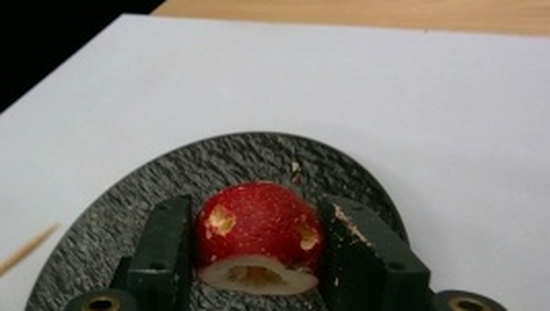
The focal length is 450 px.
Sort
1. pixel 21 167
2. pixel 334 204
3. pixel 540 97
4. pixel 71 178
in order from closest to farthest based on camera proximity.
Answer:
pixel 334 204, pixel 540 97, pixel 71 178, pixel 21 167

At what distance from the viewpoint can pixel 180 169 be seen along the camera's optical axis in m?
0.291

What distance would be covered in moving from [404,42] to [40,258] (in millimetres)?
310

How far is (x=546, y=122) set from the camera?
0.260 metres

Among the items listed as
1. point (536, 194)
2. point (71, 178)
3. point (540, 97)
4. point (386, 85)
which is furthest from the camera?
point (71, 178)

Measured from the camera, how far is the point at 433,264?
21.7 cm

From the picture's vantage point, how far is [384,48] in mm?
355

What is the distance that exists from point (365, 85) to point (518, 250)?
0.156 m

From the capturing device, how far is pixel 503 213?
0.745ft

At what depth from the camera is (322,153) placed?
261 millimetres

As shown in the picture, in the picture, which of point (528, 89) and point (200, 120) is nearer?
point (528, 89)

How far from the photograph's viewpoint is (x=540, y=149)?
24.8 cm

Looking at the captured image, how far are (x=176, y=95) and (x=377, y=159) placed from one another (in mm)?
205

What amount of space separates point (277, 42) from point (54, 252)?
262 millimetres

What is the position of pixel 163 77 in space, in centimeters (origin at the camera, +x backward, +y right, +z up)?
(-43.8, -11.0, 7.7)

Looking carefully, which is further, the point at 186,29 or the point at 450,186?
the point at 186,29

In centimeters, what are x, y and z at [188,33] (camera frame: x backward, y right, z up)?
(-49.3, -9.6, 13.3)

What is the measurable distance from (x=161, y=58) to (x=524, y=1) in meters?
0.320

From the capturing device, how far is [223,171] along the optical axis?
0.282 m

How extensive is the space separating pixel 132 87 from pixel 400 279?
41.7 cm

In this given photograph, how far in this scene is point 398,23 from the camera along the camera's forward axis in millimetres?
398

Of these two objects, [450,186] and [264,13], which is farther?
[264,13]

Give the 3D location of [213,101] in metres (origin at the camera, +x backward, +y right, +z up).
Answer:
(-0.375, -0.053, 0.044)
